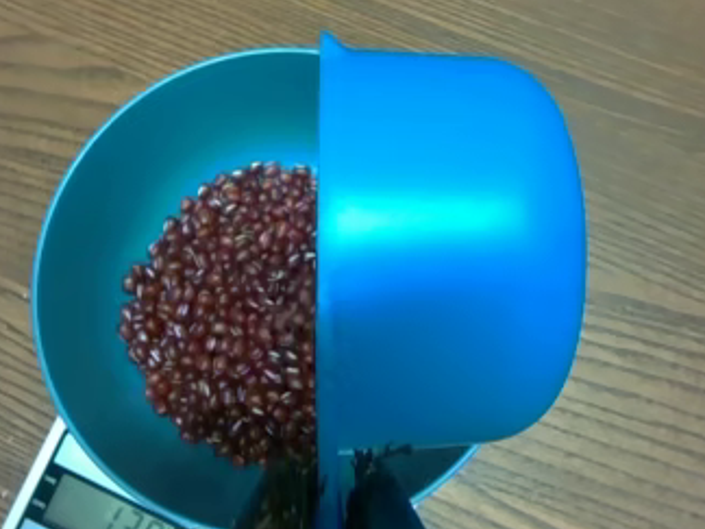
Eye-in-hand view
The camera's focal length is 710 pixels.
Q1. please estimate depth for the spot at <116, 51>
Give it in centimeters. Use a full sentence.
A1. The spot at <116, 51> is at a depth of 36.3 centimeters.

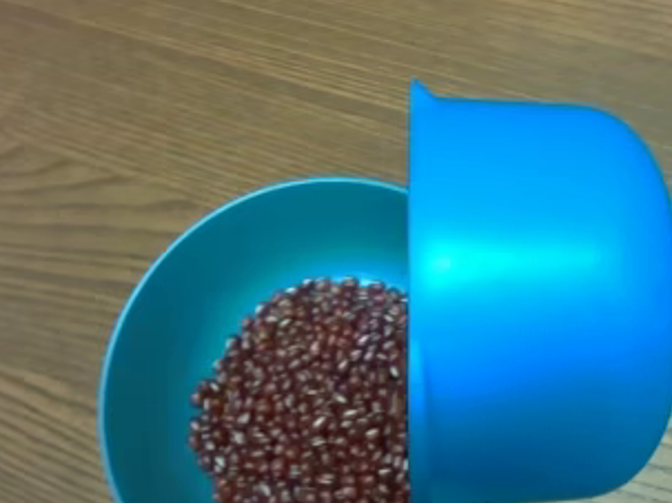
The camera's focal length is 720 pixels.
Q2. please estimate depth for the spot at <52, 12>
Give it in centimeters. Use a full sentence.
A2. The spot at <52, 12> is at a depth of 49.9 centimeters.

